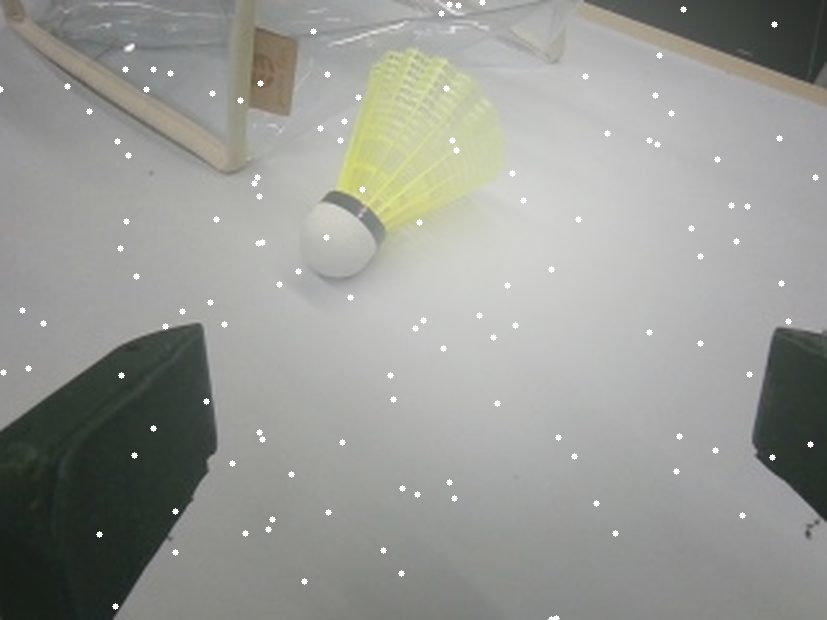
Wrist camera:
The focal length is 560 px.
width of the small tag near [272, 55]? 0.017 meters
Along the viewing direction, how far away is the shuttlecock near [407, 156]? 0.197 meters
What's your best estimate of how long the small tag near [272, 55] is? 0.030 meters
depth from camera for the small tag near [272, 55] 0.223 meters
